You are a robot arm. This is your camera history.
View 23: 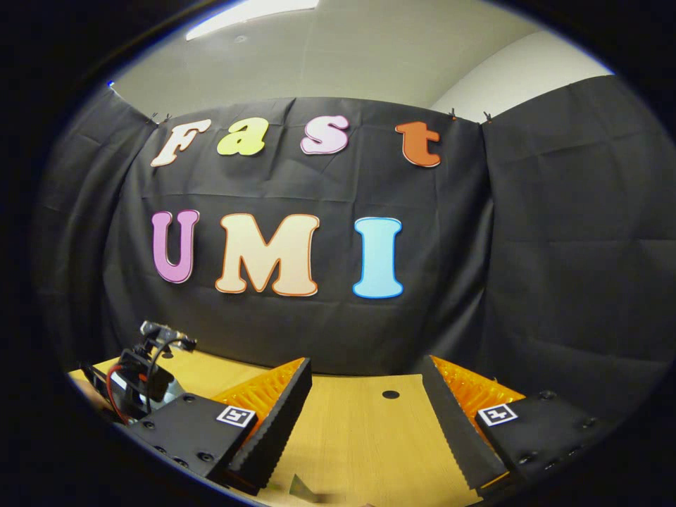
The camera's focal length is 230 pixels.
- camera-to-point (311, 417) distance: 446 mm
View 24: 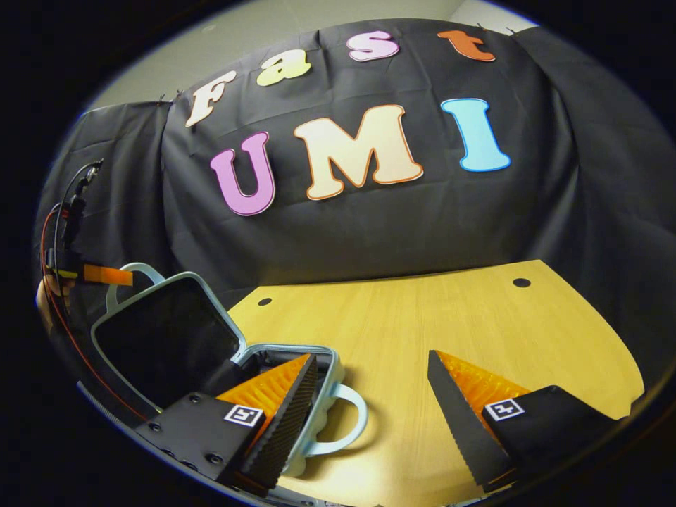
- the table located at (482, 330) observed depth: 383 mm
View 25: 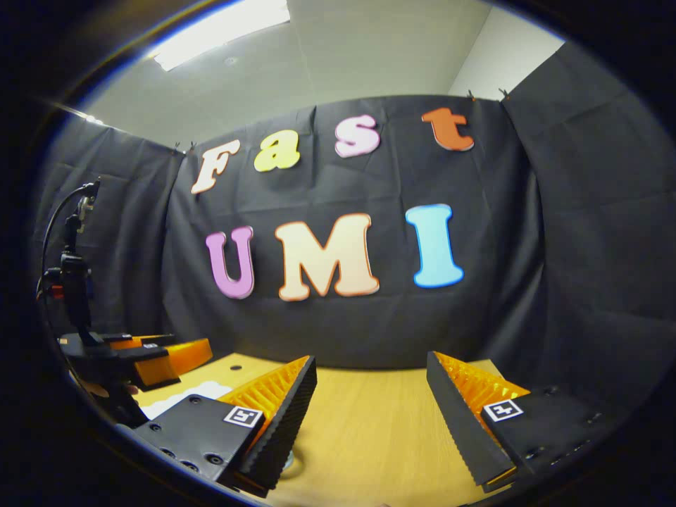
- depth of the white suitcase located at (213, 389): 550 mm
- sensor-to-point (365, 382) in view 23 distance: 651 mm
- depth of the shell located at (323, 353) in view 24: 366 mm
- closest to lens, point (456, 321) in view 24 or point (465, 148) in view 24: point (456, 321) in view 24
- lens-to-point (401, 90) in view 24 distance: 514 mm
